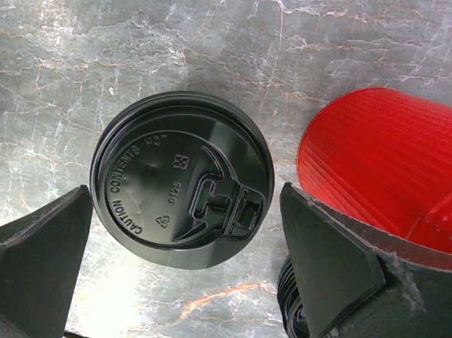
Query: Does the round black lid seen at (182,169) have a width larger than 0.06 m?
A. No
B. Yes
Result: B.
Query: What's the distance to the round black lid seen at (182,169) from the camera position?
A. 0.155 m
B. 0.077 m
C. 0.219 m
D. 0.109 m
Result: A.
